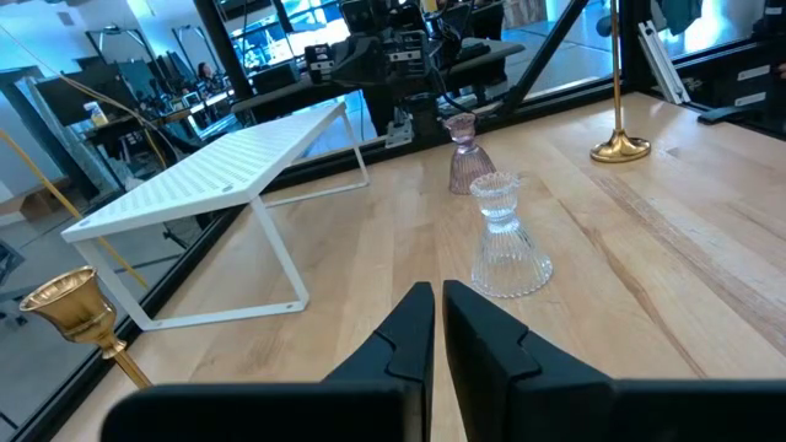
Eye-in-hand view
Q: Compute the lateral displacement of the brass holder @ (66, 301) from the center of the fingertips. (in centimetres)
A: 16.4 cm left
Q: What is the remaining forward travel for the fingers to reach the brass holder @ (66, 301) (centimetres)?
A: 6.4 cm
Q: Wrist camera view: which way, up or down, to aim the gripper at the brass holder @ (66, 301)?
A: Down
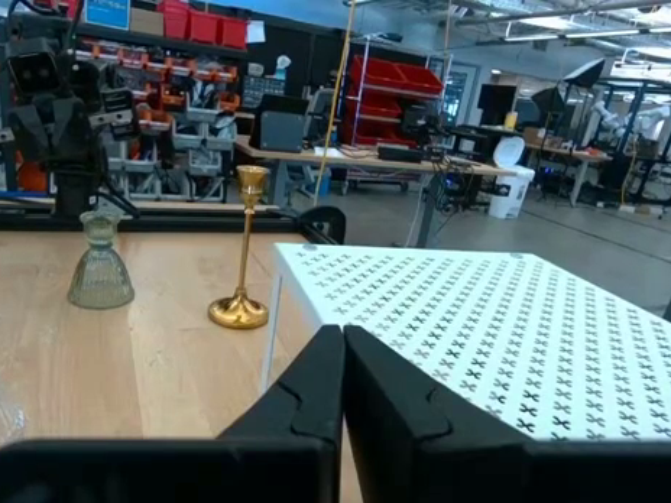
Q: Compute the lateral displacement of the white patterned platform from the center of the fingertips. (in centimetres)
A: 11.7 cm right
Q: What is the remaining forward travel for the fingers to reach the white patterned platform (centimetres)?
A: 9.6 cm
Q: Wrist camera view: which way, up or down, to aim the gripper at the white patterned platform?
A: Down
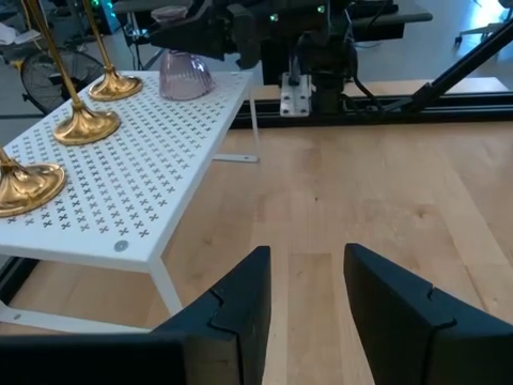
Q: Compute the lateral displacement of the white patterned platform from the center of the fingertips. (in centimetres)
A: 13.2 cm left
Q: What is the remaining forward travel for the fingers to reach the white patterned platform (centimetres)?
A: 12.9 cm
